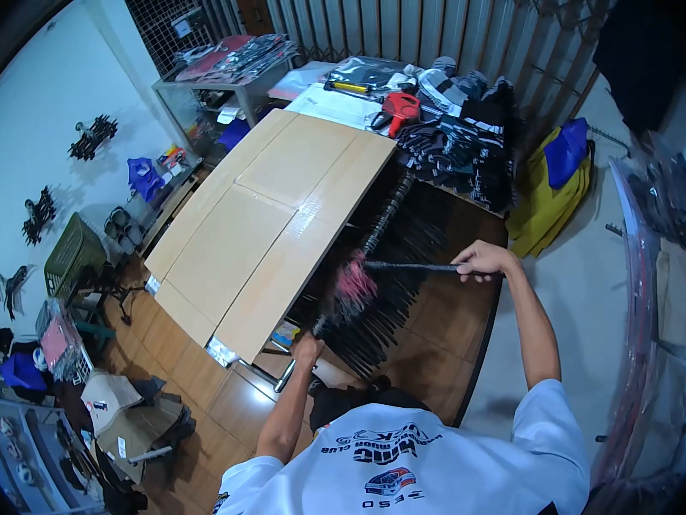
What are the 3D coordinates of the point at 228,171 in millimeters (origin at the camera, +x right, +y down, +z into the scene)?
(-372, -285, 772)

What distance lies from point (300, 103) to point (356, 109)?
0.23 metres

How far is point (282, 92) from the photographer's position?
3.604 ft

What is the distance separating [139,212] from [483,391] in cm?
271.6

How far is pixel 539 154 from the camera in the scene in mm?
1020

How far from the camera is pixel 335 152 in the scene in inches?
29.74

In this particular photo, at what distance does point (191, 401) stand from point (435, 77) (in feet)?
7.18

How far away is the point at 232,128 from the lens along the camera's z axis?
1.39 meters

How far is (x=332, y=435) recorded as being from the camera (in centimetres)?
39.9

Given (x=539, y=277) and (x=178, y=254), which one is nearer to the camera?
(x=178, y=254)

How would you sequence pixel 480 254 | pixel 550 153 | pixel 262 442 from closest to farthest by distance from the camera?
pixel 262 442 → pixel 480 254 → pixel 550 153

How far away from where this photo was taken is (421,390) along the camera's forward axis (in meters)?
1.38

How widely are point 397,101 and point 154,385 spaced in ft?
7.37

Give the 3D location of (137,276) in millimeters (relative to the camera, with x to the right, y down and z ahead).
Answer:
(-1820, 155, 1803)

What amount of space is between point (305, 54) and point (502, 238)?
8.593 feet

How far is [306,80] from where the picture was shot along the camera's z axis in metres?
1.13

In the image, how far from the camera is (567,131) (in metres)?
0.67

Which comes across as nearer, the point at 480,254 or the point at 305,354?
the point at 480,254

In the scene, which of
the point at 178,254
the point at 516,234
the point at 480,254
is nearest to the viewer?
the point at 480,254

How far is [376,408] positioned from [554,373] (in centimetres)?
38.5

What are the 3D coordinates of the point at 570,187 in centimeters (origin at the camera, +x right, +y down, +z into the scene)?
(94.7, -30.0, 75.8)

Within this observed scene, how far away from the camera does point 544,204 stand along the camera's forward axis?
976 mm

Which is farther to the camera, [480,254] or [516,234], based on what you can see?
[516,234]
